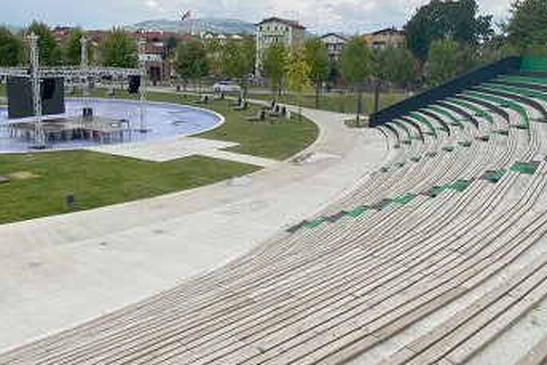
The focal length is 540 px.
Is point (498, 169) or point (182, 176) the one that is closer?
point (498, 169)

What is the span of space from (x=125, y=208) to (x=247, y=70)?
129 ft

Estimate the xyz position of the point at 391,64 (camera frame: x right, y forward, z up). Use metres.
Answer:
(12.95, 60.58, 13.17)

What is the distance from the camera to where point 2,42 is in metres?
63.2

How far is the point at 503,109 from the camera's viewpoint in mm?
27297

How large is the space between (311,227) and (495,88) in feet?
78.6

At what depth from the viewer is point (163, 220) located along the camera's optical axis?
1733 cm

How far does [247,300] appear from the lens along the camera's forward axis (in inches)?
323

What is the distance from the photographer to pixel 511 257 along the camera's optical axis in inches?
307

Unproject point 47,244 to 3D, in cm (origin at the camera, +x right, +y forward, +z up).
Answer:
(-640, 1484, -174)

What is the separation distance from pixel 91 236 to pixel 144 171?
30.6 feet

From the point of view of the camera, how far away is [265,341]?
6110 mm

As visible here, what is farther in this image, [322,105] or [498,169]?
[322,105]

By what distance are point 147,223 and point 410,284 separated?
11178 mm

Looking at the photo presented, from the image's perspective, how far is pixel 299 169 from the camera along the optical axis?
83.8 ft

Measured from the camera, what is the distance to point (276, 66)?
1940 inches

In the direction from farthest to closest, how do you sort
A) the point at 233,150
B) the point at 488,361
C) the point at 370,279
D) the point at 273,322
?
the point at 233,150, the point at 370,279, the point at 273,322, the point at 488,361

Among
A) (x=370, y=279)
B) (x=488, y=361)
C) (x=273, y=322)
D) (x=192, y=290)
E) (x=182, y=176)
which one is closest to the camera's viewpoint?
(x=488, y=361)

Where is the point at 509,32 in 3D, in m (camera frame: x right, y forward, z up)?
(25.53, 60.19, 16.40)

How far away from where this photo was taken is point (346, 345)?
5.62m

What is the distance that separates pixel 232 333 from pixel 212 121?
37204mm

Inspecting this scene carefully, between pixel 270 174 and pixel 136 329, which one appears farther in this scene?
pixel 270 174

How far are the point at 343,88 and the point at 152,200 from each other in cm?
5376
